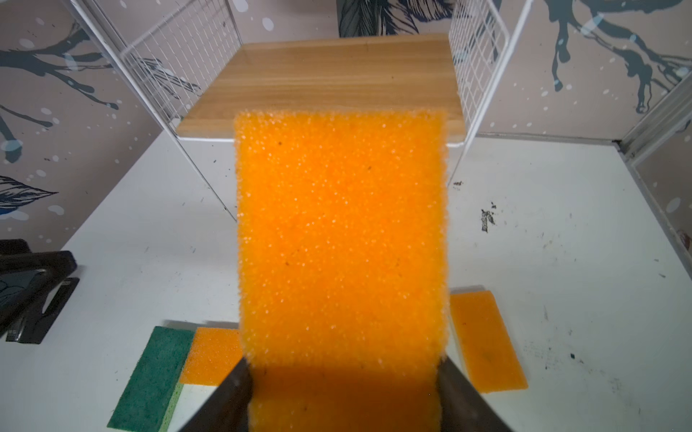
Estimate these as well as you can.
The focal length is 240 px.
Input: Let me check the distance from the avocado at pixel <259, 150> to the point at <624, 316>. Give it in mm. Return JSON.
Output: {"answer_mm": null}
